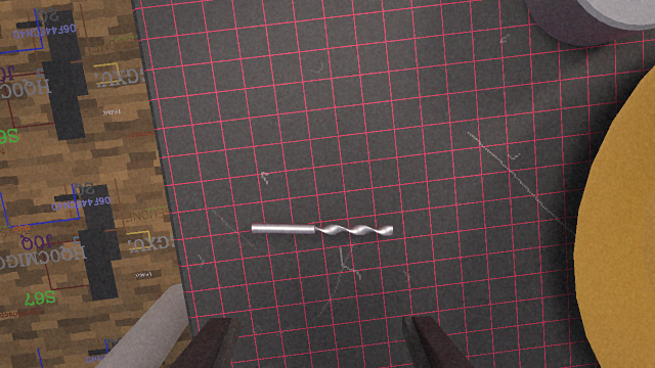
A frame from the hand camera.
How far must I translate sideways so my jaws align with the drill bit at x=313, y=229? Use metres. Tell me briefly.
Roughly 0.003 meters to the left.

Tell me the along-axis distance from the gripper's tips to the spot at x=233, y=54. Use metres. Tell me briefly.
0.073 meters along the approach axis.

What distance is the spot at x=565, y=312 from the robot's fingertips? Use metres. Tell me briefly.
Estimated at 0.128 meters.

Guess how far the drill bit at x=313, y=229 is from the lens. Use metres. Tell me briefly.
Roughly 0.156 meters from the viewpoint.

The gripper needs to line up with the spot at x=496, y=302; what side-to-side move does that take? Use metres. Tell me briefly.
Roughly 0.074 meters to the right for the spot at x=496, y=302.

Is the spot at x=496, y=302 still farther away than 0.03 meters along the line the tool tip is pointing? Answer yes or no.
yes

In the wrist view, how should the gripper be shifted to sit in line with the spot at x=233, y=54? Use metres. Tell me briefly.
You'd go 0.033 meters to the left and 0.068 meters up.

